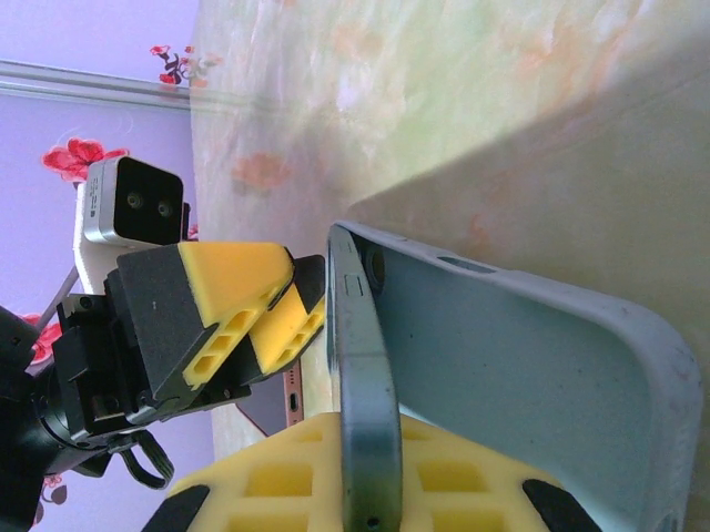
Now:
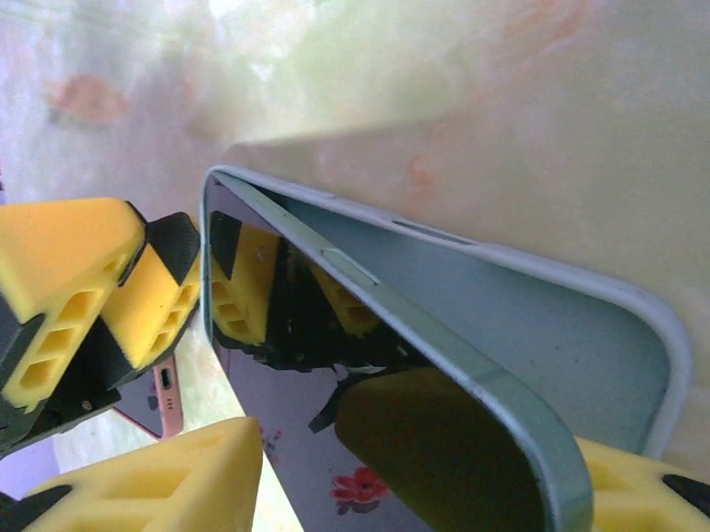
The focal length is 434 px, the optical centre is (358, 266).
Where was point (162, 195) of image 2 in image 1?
[300, 248]
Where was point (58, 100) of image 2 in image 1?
[239, 173]
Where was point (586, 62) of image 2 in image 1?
[599, 134]
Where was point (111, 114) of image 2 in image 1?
[270, 186]
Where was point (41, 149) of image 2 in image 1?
[224, 213]
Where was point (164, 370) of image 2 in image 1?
[293, 394]
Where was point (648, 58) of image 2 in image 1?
[646, 128]
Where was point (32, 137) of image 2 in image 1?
[220, 204]
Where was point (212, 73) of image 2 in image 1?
[336, 153]
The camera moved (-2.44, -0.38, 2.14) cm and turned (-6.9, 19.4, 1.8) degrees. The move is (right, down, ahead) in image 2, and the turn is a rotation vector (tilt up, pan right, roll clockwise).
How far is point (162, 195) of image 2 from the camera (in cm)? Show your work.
In image 1: (300, 248)
Lens distortion: small
Without the rotation = (300, 248) rotated by (6.9, -19.4, -1.8) degrees = (133, 194)
Shift in x = 133 − 162 = -29 px
Pixels from centre = 133 − 358 = -225 px
Depth = (focal length × move right − pixels from centre × move ahead) ÷ shift = (434 × (-2.44) − (-225) × 2.14) ÷ (-29) = (-1058.96 − (-481.5)) ÷ (-29) = -577.46 ÷ (-29) = 19.9 cm
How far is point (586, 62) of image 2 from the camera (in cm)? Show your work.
In image 1: (599, 134)
Lens distortion: small
Without the rotation = (599, 134) rotated by (6.9, -19.4, -1.8) degrees = (433, 88)
Shift in x = 433 − 586 = -153 px
Pixels from centre = 433 − 358 = 75 px
Depth = (focal length × move right − pixels from centre × move ahead) ÷ shift = (434 × (-2.44) − 75 × 2.14) ÷ (-153) = (-1058.96 − 160.5) ÷ (-153) = -1219.46 ÷ (-153) = 8.0 cm
